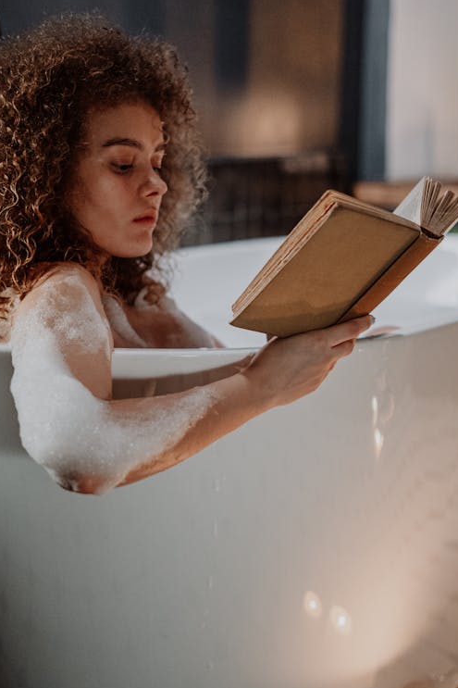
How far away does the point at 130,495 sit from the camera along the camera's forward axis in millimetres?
1619

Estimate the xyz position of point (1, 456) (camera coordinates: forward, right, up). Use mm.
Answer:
(1637, -301, -148)

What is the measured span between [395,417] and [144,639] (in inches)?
18.2

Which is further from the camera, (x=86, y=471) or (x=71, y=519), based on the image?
(x=71, y=519)

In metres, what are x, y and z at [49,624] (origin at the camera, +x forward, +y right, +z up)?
(1.72, -0.25, -0.39)

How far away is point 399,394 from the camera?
172 centimetres

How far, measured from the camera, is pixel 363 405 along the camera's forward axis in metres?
1.68

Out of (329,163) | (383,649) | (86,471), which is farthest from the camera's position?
(329,163)

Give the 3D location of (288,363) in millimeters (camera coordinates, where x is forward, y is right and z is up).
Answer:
(1425, 68, -22)

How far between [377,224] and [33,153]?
473 millimetres

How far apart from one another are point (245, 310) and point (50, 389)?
225 millimetres

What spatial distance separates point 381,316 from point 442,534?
1217 millimetres

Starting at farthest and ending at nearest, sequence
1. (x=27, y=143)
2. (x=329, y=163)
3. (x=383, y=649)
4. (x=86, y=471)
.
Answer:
(x=329, y=163) > (x=383, y=649) > (x=27, y=143) > (x=86, y=471)

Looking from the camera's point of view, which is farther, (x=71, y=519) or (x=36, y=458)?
(x=71, y=519)

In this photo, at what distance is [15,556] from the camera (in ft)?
5.57

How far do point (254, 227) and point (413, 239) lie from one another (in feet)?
6.91

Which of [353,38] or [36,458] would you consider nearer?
[36,458]

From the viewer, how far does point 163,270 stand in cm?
204

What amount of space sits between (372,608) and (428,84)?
2557mm

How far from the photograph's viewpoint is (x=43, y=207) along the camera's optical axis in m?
1.53

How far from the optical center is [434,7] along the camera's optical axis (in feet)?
13.0

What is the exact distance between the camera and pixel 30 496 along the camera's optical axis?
5.40 feet

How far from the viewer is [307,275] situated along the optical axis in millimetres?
1311
